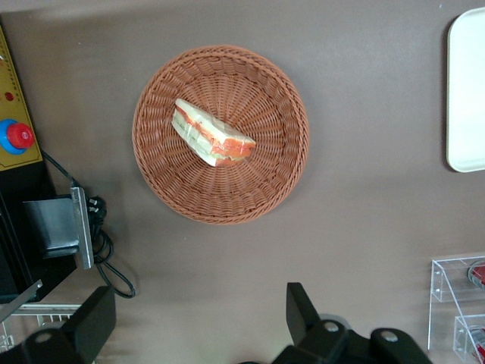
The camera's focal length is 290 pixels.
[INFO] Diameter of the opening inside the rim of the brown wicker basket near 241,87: 0.276 m
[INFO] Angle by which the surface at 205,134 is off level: 41 deg
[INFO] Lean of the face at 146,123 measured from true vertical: 29 deg
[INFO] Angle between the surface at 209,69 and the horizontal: 60 deg
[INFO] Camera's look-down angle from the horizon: 75 deg
